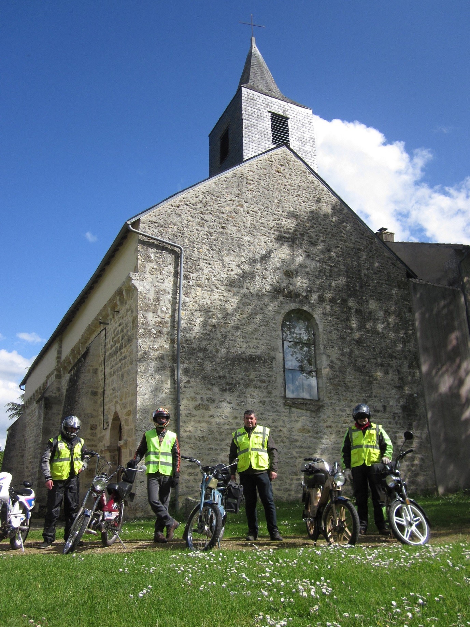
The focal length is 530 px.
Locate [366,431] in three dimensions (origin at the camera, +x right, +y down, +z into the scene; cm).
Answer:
(175, 157, 704)

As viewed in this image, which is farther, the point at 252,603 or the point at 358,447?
the point at 358,447

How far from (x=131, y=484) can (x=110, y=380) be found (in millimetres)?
6740

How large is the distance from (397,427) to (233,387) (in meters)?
4.84

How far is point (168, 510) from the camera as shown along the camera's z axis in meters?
10.7

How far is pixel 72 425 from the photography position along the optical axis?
7.26 metres

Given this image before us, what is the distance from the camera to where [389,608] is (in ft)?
11.1

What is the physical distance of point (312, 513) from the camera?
652cm

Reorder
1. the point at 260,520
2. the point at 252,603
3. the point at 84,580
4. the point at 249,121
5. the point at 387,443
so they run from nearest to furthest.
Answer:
the point at 252,603, the point at 84,580, the point at 387,443, the point at 260,520, the point at 249,121

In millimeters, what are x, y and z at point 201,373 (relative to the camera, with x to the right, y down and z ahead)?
(-738, 1342, 11750)

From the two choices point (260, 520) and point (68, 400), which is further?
point (68, 400)

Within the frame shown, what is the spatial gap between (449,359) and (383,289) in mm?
2852

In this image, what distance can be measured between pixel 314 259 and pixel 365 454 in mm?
8056

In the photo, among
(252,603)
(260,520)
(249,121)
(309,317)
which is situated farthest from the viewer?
(249,121)

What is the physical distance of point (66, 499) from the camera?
7.27m

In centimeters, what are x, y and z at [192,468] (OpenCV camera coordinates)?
(-90, 328, 1119)

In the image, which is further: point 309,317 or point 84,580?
point 309,317

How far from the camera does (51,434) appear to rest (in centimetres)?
1644

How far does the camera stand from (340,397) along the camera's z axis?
1331 centimetres

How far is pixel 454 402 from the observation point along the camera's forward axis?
15.0 metres

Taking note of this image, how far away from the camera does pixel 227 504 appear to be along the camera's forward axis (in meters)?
6.39

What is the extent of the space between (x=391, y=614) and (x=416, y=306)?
43.0 feet

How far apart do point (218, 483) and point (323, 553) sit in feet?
5.72
